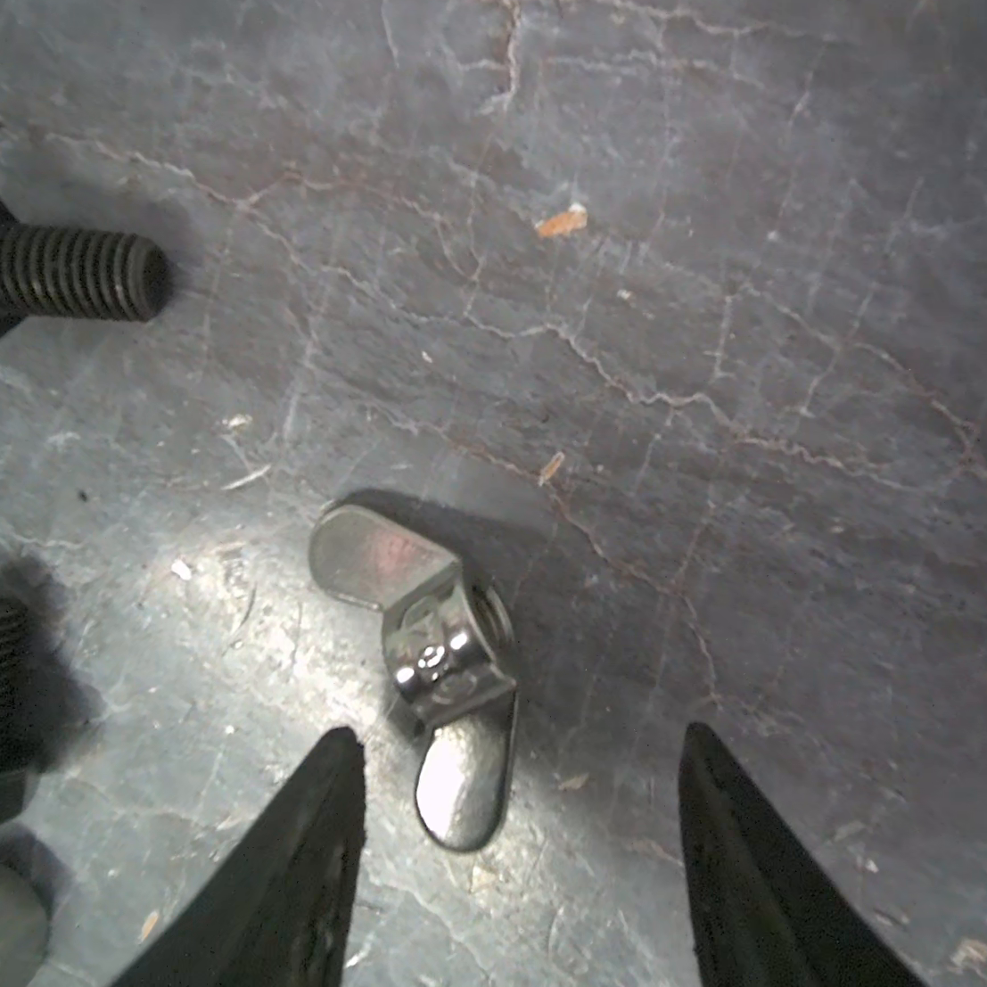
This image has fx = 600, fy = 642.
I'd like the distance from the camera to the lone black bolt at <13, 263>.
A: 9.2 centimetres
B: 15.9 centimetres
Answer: A
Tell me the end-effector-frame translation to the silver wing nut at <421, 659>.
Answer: left by 1.5 centimetres, then up by 1.3 centimetres, then forward by 1.0 centimetres
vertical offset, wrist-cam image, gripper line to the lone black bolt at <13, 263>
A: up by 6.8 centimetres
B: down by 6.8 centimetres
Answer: A
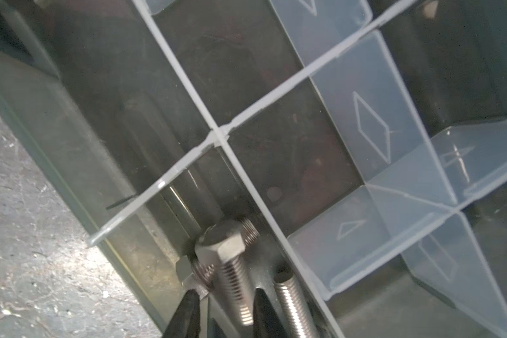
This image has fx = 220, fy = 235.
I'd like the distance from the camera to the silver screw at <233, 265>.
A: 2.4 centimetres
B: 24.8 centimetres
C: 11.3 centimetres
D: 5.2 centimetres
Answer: C
